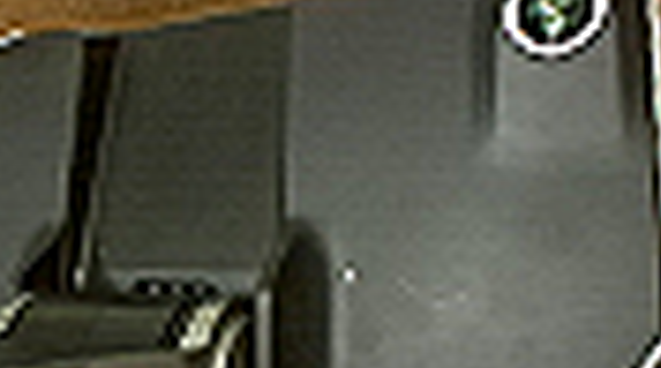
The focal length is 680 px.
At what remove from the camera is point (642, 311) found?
1.346 feet

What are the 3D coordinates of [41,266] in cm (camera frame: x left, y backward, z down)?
(23.2, -51.6, 6.6)

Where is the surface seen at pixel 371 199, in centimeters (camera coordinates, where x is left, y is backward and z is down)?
(-2.6, -45.9, 1.0)

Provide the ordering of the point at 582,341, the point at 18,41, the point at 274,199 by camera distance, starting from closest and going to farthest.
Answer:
the point at 582,341 → the point at 274,199 → the point at 18,41

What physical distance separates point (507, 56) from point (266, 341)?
234 millimetres

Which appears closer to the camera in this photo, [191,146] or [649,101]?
[649,101]

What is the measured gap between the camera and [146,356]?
33.8 cm

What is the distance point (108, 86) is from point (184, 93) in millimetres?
74

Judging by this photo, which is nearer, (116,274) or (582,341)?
(582,341)

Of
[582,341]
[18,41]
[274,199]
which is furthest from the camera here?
[18,41]

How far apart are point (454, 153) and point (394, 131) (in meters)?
0.042

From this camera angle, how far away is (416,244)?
44.6 centimetres

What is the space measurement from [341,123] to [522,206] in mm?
127

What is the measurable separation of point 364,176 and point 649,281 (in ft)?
0.569

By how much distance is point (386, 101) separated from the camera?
1.550 feet

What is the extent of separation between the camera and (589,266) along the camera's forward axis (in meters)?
0.421

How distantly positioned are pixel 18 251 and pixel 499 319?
1.225 ft

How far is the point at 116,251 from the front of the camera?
0.539 metres

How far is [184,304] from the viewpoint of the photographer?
0.404 m

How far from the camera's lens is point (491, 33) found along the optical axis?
18.16 inches

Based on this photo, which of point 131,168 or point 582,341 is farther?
point 131,168

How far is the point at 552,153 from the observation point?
438 millimetres

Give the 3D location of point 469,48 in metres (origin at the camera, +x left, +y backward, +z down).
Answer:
(-0.087, -0.464, -0.087)
